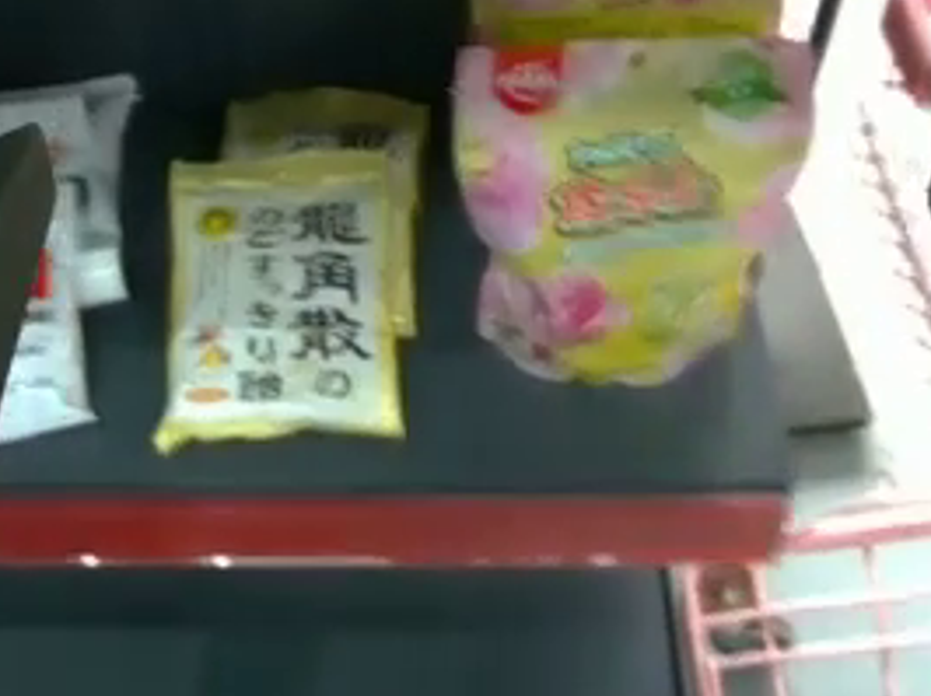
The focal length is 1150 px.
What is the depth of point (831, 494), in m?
1.138
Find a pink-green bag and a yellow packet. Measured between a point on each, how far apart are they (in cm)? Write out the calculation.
Pink-green bag: pixel (631, 152), depth ~ 54.3 cm
Yellow packet: pixel (299, 292), depth ~ 64.6 cm
Difference across the image ~ 18.1 cm
Depth difference = 64.6 - 54.3 = 10.3 cm
Distance = sqrt(difference across the image**2 + depth difference**2) = sqrt(18.1**2 + 10.3**2) = 20.8 cm
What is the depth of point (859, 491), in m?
1.147
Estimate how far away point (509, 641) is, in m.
0.923
